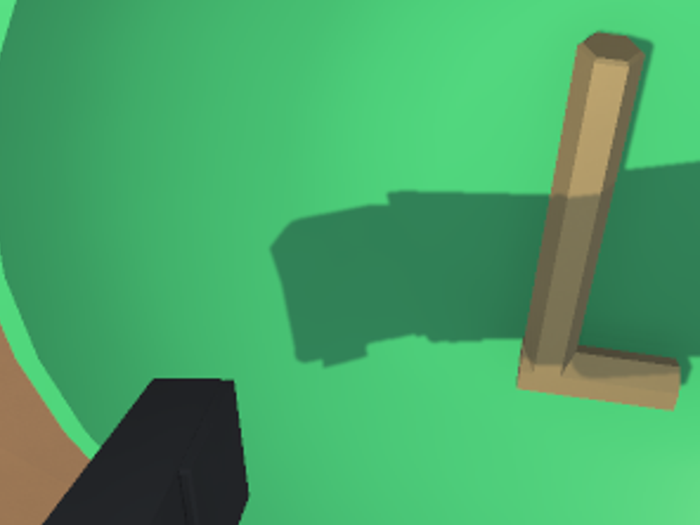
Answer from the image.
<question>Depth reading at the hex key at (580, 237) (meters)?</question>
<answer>0.123 m</answer>
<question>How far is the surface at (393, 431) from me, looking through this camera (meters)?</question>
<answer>0.156 m</answer>
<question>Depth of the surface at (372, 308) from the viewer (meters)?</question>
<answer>0.146 m</answer>
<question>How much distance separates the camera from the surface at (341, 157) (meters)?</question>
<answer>0.129 m</answer>
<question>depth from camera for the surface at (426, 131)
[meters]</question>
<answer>0.125 m</answer>
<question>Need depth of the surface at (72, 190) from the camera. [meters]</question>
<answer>0.113 m</answer>
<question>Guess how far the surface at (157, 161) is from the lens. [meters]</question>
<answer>0.118 m</answer>
